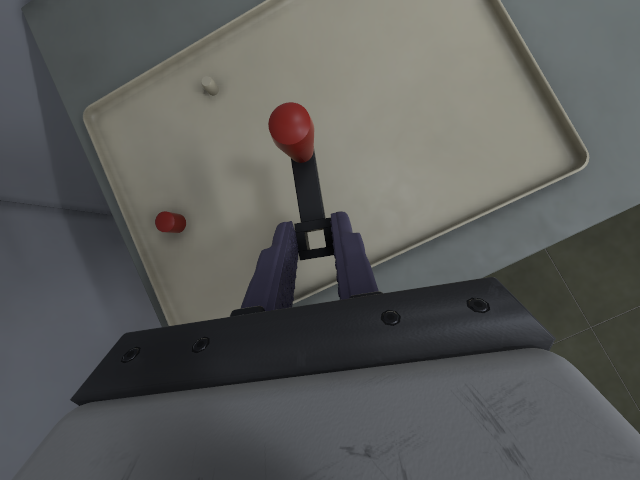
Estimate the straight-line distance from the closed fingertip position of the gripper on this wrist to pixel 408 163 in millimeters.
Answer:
144

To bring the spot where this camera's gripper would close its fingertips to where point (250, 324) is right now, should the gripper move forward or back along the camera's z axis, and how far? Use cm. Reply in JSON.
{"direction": "back", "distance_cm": 8.8}

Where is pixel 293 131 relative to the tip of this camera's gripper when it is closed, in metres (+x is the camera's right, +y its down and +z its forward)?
(-0.009, -0.047, -0.037)

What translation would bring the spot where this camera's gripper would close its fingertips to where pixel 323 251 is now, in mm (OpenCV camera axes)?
(6, 14, -5)

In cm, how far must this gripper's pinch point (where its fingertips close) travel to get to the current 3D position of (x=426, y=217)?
13.7

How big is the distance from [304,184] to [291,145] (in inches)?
1.37

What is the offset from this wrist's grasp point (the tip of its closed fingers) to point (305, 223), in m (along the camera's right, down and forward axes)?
(-0.006, -0.004, -0.003)

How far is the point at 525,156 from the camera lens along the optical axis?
8.83 inches

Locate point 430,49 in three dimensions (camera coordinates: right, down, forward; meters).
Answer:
(0.112, -0.193, 0.236)

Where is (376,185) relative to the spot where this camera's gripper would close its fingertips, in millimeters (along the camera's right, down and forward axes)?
(62, -49, 86)

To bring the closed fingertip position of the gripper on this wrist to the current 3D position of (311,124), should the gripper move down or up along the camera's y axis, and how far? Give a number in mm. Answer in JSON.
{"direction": "up", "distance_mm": 53}

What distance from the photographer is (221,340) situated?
0.062 metres

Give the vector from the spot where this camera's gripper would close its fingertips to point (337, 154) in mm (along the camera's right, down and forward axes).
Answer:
(22, -83, 91)

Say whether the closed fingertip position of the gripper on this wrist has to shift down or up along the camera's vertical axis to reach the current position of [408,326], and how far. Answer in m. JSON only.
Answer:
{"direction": "down", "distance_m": 0.027}

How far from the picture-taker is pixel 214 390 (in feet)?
0.168

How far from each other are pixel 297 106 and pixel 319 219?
63 millimetres

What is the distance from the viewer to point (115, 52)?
279mm

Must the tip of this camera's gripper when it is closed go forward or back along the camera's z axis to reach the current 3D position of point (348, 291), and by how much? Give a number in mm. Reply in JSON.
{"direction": "back", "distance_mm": 66}

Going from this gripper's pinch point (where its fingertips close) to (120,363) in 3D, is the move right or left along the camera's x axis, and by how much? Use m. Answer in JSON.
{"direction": "left", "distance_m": 0.050}
